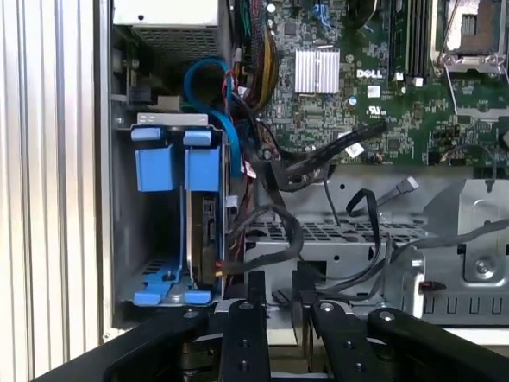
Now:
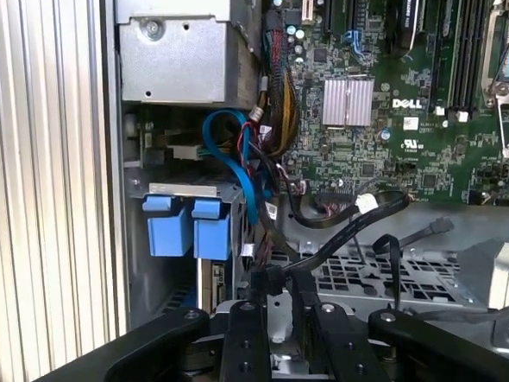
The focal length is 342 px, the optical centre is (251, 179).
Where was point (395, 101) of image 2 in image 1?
[359, 71]
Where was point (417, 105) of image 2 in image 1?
[378, 75]
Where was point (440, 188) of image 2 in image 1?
[403, 151]
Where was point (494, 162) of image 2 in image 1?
[447, 125]
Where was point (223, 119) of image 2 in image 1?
[205, 72]
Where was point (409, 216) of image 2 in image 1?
[377, 180]
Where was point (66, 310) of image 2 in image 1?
[19, 310]
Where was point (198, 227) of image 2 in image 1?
[189, 156]
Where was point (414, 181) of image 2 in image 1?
[380, 146]
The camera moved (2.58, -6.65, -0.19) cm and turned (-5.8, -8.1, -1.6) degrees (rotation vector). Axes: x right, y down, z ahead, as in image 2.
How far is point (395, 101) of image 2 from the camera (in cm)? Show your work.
Match in image 1: (359, 71)
Lens distortion: small
With the camera's turn undone = (359, 71) rotated by (5.8, 8.1, 1.6) degrees = (425, 28)
Shift in y = 28 - 101 = -73 px
Pixels from centre = 28 - 179 = -151 px
Depth = (focal length * move down - pixels from centre * move ahead) / shift = (342 * (-6.65) - (-151) * (-0.19)) / (-73) = (-2274.3 - 28.69) / (-73) = -2302.99 / (-73) = 31.5 cm
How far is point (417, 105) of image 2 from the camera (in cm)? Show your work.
Match in image 1: (378, 75)
Lens distortion: small
With the camera's turn undone = (378, 75) rotated by (5.8, 8.1, 1.6) degrees = (447, 32)
Shift in y = 32 - 105 = -73 px
Pixels from centre = 32 - 179 = -147 px
Depth = (focal length * move down - pixels from centre * move ahead) / shift = (342 * (-6.65) - (-147) * (-0.19)) / (-73) = (-2274.3 - 27.93) / (-73) = -2302.23 / (-73) = 31.5 cm
